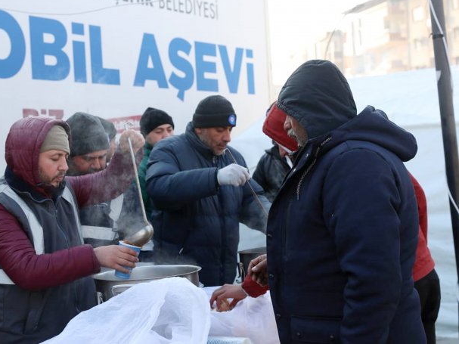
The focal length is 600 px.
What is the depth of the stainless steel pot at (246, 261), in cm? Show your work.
Endpoints: (265, 246), (240, 276)
Physical size: about 17.2 cm
Apparent size = sqrt((265 - 240)^2 + (276 - 246)^2) = 39 px
Depth = focal length * physical size / apparent size = 600 * 17.2 / 39 = 264.6 cm
